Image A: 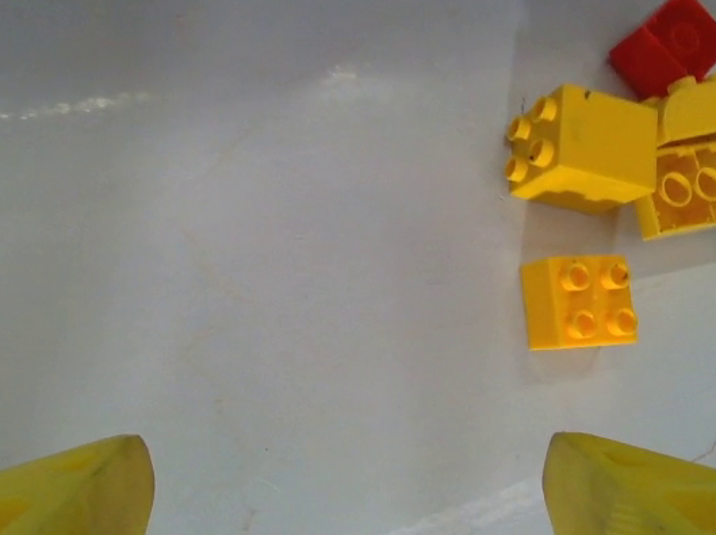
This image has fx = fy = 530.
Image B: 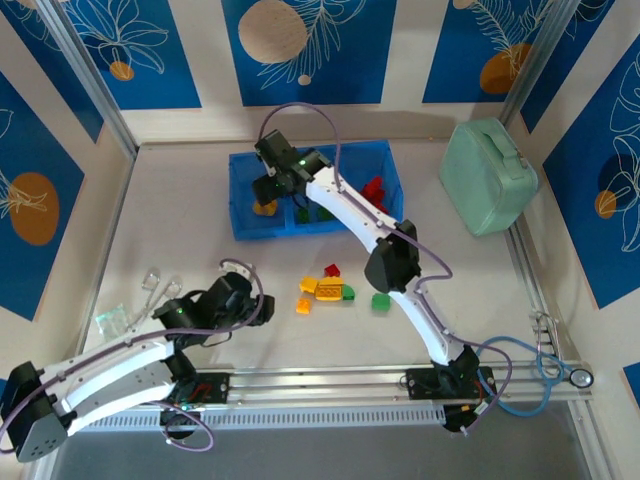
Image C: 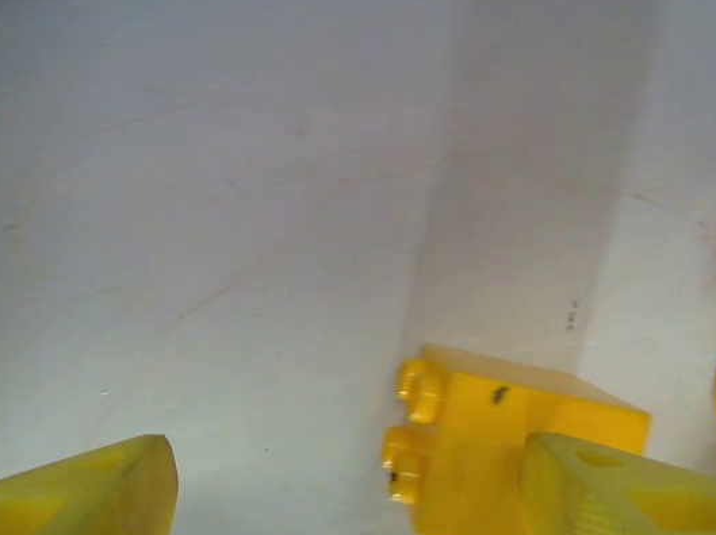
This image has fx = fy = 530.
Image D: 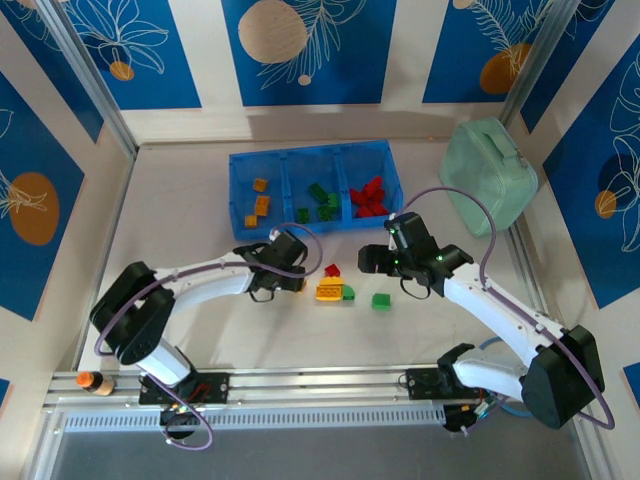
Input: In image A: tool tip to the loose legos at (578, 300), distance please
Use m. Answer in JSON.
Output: {"result_m": 0.121}
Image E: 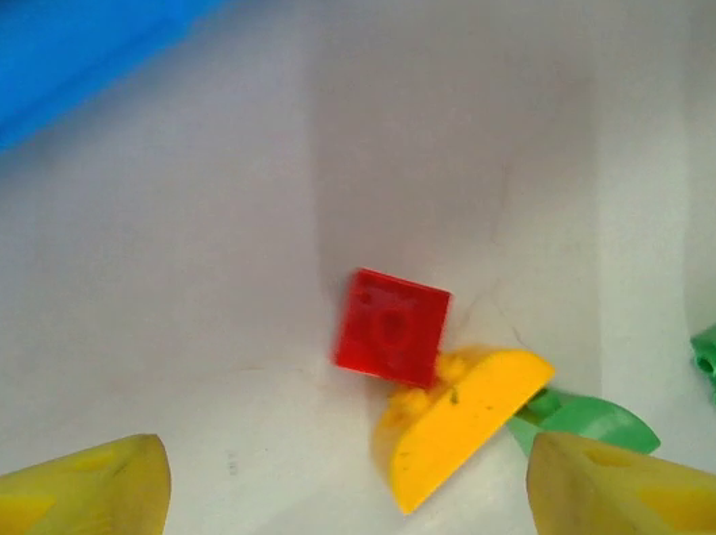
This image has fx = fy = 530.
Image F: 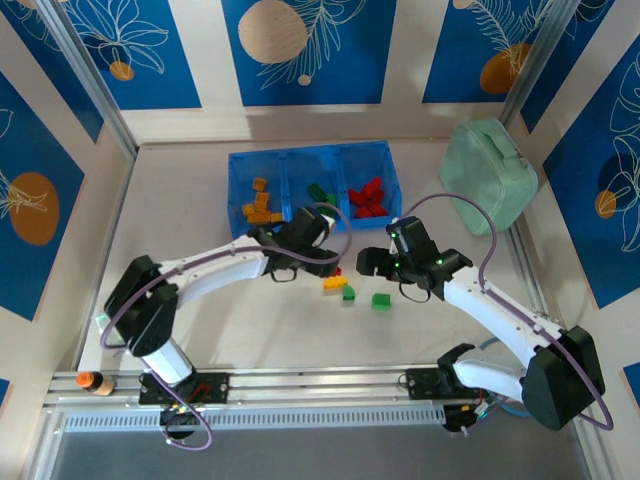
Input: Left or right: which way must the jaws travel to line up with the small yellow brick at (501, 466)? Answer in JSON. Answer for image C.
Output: {"result": "right"}
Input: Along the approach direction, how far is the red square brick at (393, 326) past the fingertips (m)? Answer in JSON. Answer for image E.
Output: {"result_m": 0.073}
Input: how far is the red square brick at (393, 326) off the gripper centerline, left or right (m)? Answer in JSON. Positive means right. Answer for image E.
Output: {"right_m": 0.015}
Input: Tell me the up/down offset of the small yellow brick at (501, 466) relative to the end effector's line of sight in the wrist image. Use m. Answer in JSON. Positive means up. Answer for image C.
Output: {"up_m": -0.008}
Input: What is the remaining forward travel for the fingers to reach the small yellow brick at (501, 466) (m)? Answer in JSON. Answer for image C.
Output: {"result_m": 0.006}
